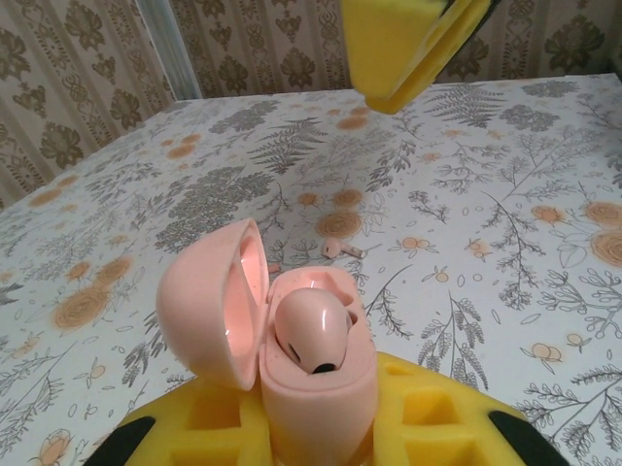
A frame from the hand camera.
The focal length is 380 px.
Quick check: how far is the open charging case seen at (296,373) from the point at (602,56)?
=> 0.653 metres
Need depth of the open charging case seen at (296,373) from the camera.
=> 0.060 metres
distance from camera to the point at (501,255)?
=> 0.264 metres
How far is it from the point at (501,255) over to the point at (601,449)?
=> 0.127 metres
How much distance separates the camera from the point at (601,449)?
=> 0.164 metres
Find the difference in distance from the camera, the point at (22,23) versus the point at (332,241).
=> 0.210 metres
